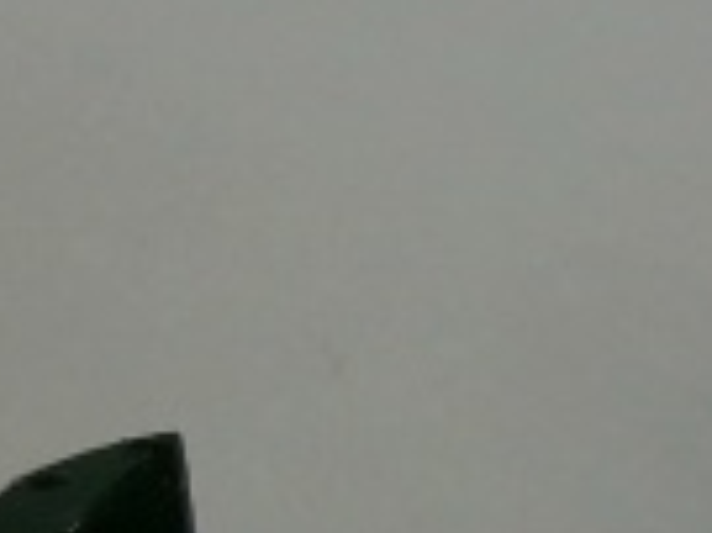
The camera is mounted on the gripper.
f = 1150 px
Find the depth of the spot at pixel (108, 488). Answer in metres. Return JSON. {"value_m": 0.087}
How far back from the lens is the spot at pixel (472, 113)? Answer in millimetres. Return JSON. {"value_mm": 263}
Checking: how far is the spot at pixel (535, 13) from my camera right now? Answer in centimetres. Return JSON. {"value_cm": 29.5}
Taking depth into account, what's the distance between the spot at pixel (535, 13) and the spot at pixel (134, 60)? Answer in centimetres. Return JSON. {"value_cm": 9.8}
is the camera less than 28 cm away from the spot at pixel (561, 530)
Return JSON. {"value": true}
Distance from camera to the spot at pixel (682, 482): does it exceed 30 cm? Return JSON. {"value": false}
